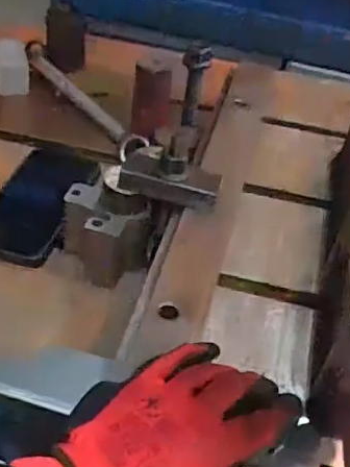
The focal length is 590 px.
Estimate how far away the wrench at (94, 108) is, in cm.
72.2
